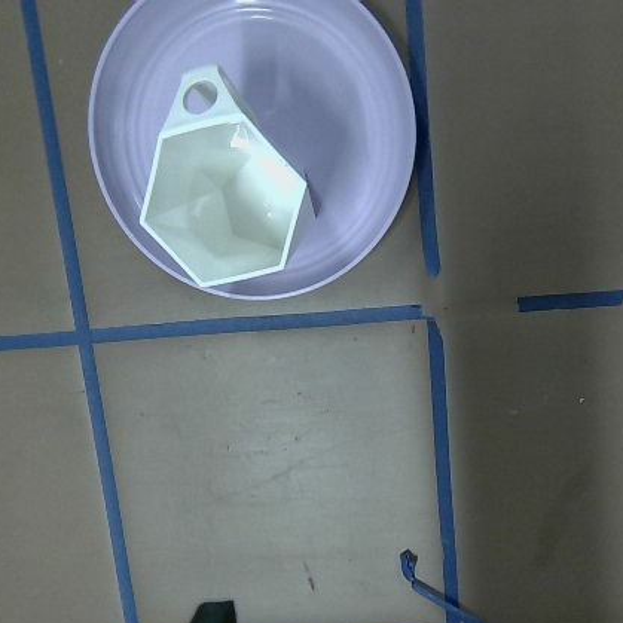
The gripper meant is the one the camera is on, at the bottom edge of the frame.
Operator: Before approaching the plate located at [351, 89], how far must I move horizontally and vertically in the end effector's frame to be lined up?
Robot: Left by 4.2 cm / up by 19.7 cm
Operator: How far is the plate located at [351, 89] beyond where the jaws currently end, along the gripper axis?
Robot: 29.3 cm
